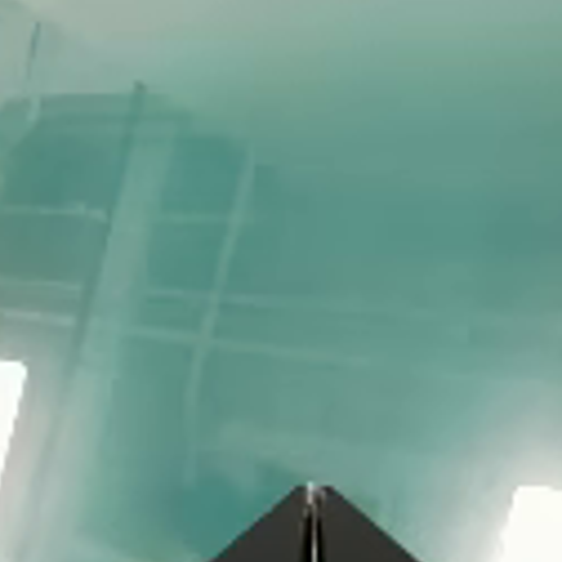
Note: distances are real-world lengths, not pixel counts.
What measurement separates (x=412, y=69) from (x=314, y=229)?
8.8cm

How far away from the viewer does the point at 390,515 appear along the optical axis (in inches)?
17.47

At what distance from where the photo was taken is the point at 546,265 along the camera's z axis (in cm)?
43.8

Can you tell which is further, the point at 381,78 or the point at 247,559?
the point at 381,78

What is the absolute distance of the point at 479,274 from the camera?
45.3 centimetres

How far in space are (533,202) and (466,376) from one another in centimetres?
8.1

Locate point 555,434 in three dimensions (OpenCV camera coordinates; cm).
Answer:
(11.2, 6.3, 41.7)

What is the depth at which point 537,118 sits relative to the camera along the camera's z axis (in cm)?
45.7

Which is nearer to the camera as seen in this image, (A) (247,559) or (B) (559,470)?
(A) (247,559)

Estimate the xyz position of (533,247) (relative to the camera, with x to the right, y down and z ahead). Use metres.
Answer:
(0.108, -0.014, 0.444)

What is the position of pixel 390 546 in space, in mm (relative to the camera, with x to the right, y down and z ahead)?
(15, 36, 137)

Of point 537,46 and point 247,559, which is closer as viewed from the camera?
point 247,559

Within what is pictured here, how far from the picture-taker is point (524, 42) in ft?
1.532

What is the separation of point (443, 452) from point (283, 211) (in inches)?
5.91

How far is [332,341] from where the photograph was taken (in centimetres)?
48.2

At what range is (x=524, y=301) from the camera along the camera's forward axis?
439 mm

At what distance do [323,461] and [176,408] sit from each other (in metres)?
0.090

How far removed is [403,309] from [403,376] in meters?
0.031

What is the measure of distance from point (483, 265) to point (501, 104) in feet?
0.242

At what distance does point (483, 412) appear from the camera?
17.12 inches

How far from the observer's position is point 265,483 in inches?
18.77
